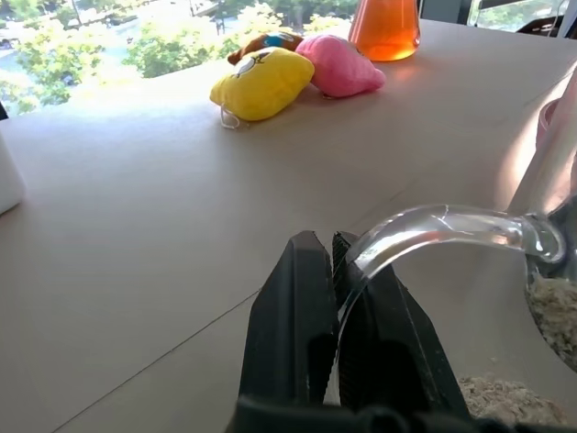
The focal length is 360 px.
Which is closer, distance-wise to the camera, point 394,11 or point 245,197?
point 245,197

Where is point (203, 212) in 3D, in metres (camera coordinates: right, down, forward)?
(-0.063, -0.003, 0.266)

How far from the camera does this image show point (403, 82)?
0.464 metres

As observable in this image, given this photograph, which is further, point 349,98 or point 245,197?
point 349,98

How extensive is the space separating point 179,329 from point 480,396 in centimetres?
13.6

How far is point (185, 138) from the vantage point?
0.371 metres

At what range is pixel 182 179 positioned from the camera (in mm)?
307

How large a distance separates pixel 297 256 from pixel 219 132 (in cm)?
32.3

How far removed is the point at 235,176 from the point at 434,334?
255mm

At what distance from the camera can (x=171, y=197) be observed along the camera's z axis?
285 mm

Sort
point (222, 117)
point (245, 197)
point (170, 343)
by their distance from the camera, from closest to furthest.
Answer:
point (170, 343), point (245, 197), point (222, 117)

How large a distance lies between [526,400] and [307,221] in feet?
0.521

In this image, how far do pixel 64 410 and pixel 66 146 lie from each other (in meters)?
0.301

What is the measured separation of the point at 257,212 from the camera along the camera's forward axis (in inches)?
10.34

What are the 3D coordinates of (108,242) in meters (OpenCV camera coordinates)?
(-0.123, 0.018, 0.246)

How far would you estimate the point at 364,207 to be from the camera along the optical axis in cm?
26.1

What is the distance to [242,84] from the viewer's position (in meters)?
0.361

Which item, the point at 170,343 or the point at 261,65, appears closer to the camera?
the point at 170,343

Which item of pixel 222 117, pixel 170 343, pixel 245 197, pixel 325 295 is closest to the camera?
pixel 325 295

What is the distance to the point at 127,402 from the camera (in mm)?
156

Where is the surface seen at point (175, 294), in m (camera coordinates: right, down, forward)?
(-0.064, 0.044, 0.204)

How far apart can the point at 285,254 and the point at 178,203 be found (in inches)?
8.50

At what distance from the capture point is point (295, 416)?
54 mm
